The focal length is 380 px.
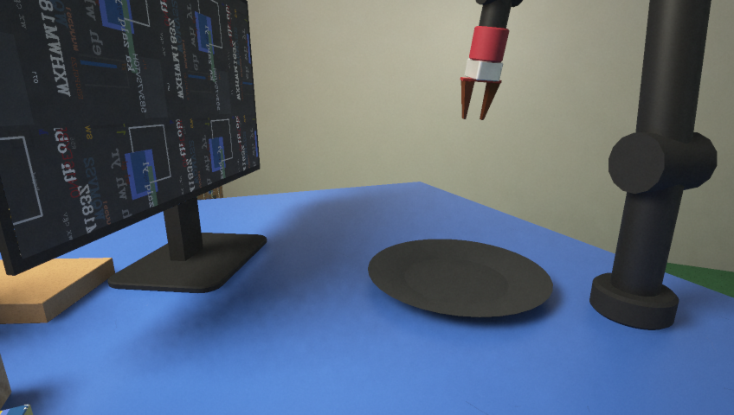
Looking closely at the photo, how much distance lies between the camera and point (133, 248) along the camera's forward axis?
68.1 cm

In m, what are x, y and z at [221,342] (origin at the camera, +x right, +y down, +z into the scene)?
(-0.159, 0.148, 0.412)

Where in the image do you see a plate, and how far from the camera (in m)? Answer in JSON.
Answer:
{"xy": [460, 277], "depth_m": 0.556}

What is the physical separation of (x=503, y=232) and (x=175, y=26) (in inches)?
26.45

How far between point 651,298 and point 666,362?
0.259ft

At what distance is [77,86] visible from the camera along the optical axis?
1.265 ft

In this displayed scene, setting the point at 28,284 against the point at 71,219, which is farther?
the point at 28,284

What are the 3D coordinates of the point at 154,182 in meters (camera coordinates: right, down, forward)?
(-0.285, -0.033, 0.507)

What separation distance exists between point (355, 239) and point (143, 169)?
1.224 ft

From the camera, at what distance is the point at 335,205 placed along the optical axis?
0.970 meters

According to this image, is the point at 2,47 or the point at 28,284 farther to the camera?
the point at 28,284

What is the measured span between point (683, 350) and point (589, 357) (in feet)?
0.346

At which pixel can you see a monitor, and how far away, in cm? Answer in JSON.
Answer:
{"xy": [125, 131], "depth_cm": 45.2}

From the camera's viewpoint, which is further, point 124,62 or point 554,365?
point 124,62

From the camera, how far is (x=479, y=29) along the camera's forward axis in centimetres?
71.0

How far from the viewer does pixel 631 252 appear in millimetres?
437

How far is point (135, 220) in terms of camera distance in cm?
47.4

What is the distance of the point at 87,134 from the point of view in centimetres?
40.0

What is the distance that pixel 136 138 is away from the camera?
47.1 centimetres
